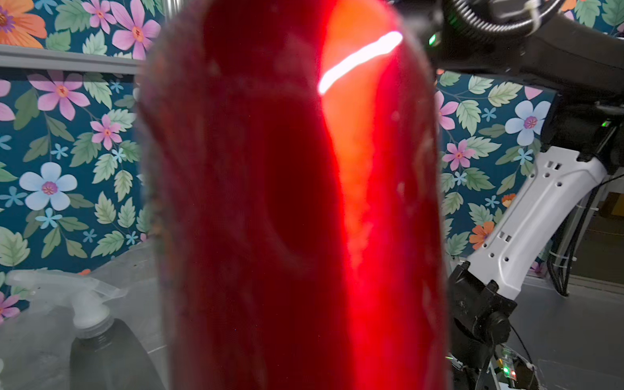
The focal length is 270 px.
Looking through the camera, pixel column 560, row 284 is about 61 cm away.
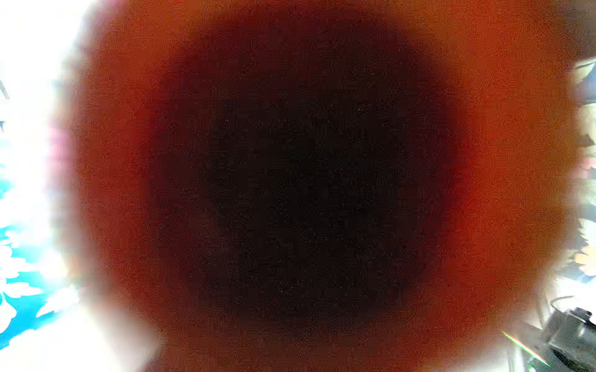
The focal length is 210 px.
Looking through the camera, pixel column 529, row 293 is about 5 cm away.
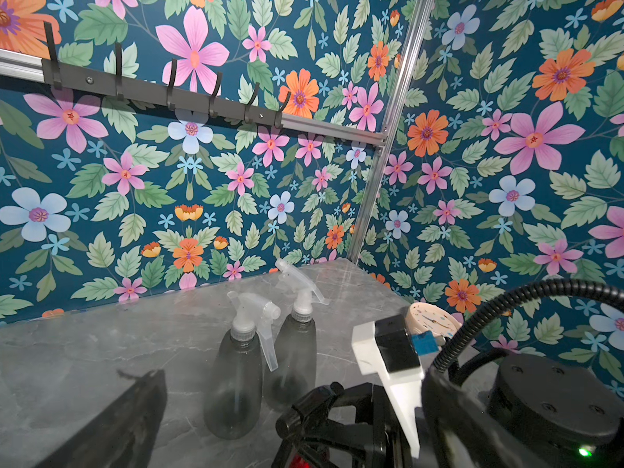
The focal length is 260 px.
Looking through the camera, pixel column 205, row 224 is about 61 cm away.
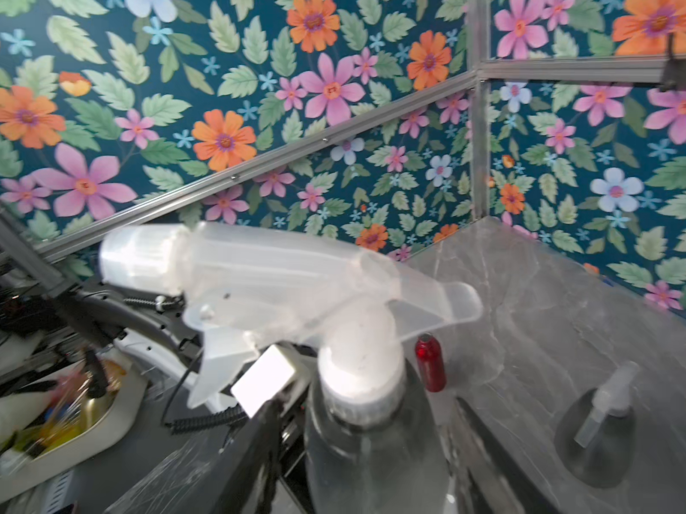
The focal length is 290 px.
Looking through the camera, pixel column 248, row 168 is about 61 cm away.
